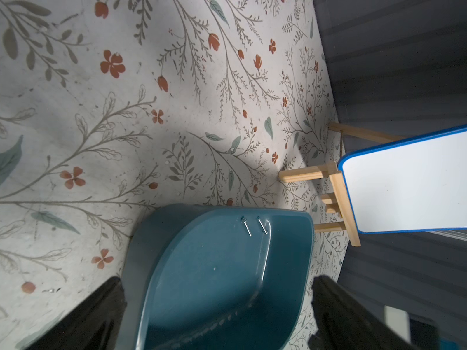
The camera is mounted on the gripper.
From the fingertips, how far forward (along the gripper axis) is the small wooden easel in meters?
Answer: Around 0.202m to go.
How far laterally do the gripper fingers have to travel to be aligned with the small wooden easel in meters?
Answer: It comes to 0.131m to the right.
